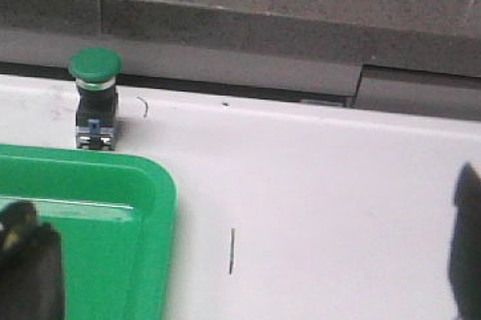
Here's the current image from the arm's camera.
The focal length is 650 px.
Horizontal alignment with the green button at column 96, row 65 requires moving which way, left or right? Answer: Left
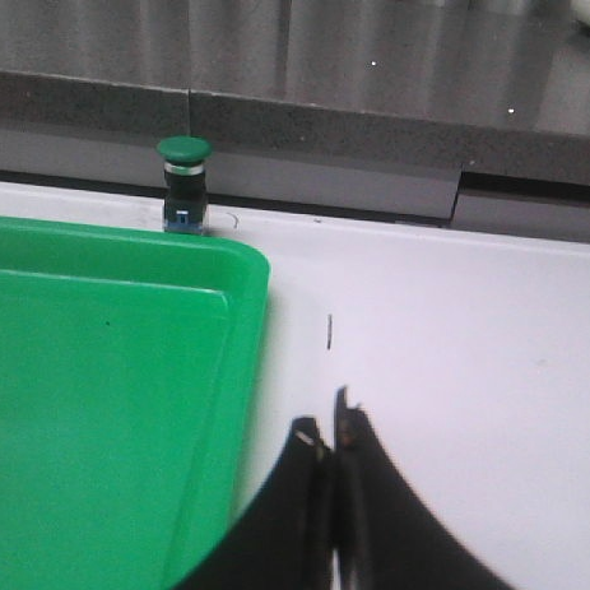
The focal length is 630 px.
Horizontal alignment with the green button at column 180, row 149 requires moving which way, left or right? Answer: Left
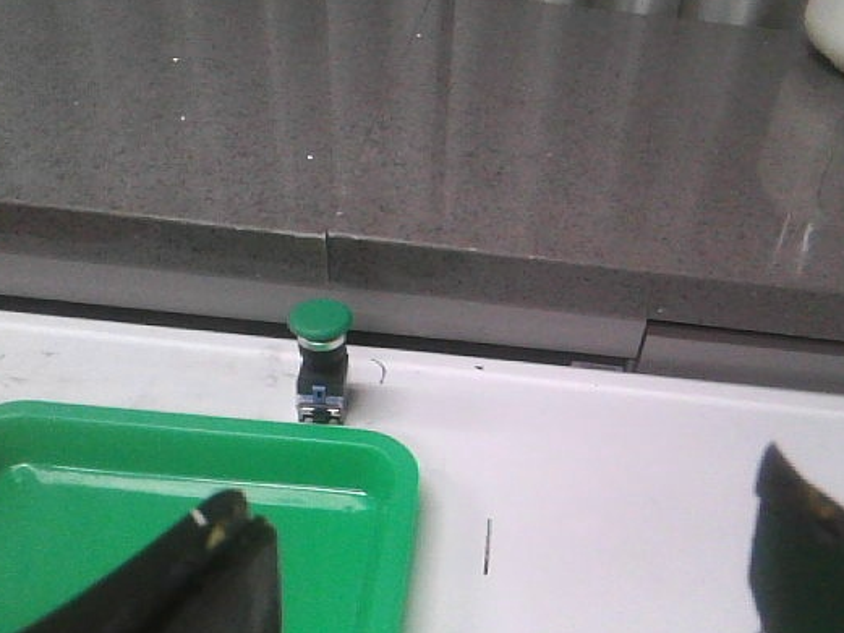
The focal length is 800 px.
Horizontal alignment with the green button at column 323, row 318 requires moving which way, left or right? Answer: Left
